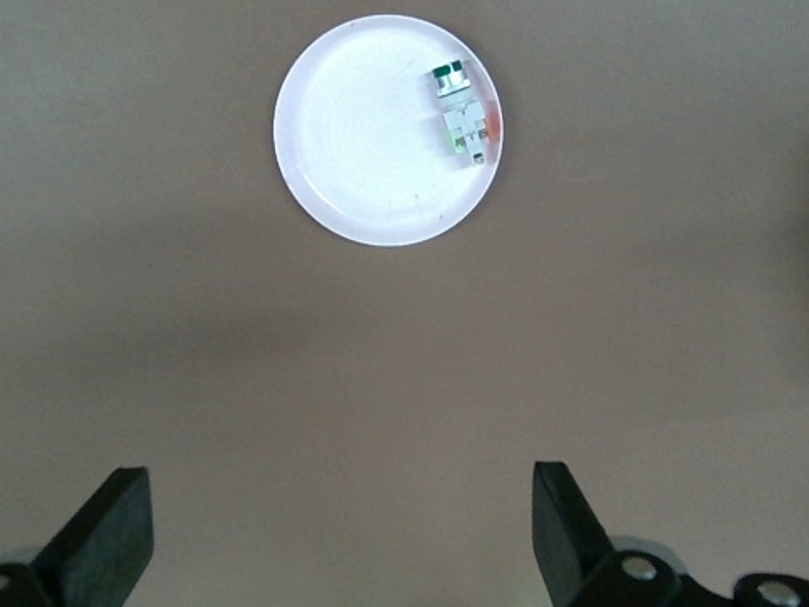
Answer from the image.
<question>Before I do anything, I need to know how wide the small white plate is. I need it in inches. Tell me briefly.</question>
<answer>Something like 7.3 in.</answer>
